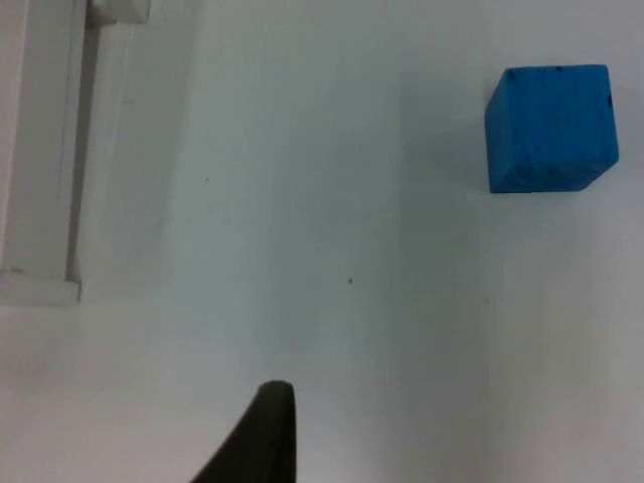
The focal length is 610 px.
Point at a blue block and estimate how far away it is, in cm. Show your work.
Location: (551, 128)
Endpoints: (485, 132), (616, 126)
Size in pixels = √((616 − 485)² + (132 − 126)²) = 131 px
True size ≈ 6.8 cm
Depth = focal length × true size / size in pixels = 610 × 6.8 / 131 = 31.7 cm
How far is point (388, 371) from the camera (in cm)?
32.2
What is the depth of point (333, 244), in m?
0.338
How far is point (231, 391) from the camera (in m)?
0.325
